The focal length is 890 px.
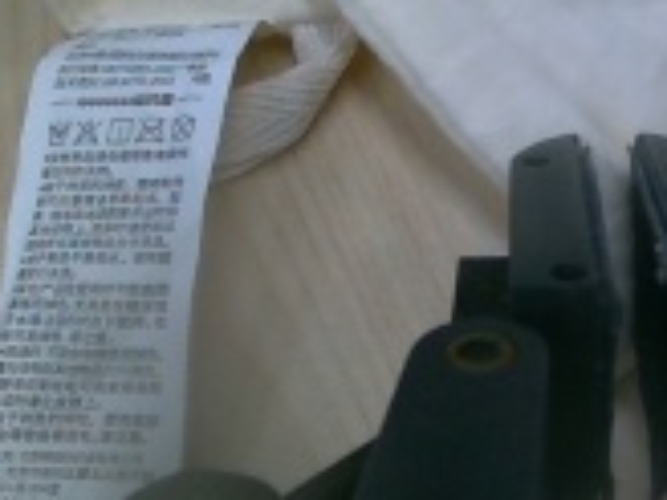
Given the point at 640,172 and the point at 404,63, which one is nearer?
the point at 640,172

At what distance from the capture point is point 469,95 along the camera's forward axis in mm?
104

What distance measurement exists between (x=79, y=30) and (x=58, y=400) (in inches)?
2.48

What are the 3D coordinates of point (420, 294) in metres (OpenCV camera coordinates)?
(0.012, 0.006, 0.116)

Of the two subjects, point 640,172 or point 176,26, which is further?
point 176,26

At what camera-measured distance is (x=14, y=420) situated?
12.1 centimetres

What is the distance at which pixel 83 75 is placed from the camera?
131mm

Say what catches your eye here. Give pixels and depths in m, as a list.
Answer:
- label (107, 282): 0.119 m

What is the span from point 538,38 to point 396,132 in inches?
0.93

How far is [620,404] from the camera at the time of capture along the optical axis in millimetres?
85

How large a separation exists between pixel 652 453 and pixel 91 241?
74 mm

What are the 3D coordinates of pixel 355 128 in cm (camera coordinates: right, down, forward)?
(0.3, -1.8, 12.8)

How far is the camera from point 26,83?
0.153m

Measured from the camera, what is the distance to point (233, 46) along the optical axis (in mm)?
125

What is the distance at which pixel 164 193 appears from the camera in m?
0.119

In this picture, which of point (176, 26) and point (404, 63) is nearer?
point (404, 63)

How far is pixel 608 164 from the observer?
9.4cm
